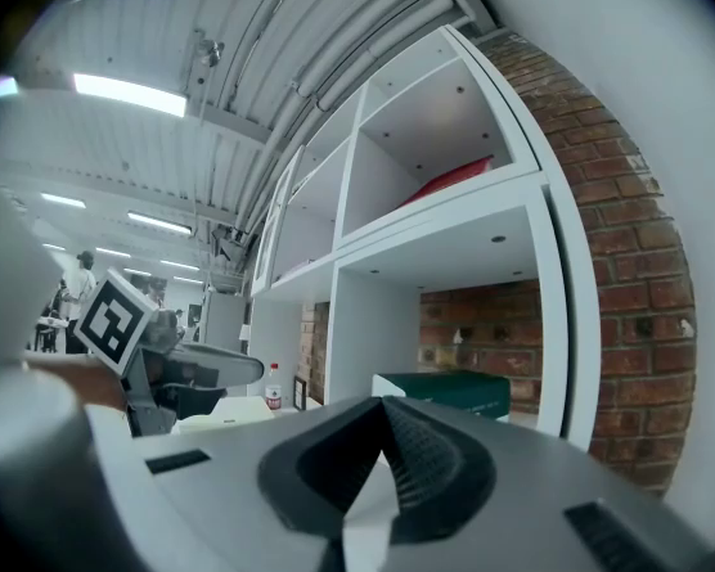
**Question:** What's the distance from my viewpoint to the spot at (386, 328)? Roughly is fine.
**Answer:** The camera is 354 millimetres from the spot at (386, 328).

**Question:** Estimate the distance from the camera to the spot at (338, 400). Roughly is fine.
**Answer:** The depth is 270 millimetres.

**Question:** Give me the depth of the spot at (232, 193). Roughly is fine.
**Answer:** Roughly 2565 millimetres.

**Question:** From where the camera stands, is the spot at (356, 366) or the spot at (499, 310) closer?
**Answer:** The spot at (356, 366) sits closer.

